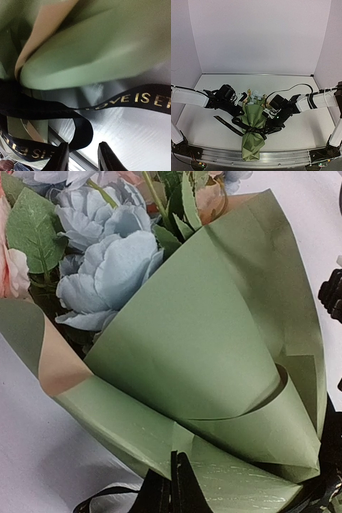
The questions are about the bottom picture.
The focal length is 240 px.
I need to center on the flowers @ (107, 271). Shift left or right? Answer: Looks like left.
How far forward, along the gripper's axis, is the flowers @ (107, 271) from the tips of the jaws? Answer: Approximately 29mm.
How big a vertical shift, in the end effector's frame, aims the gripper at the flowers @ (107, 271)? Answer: Around 72mm up, I think.
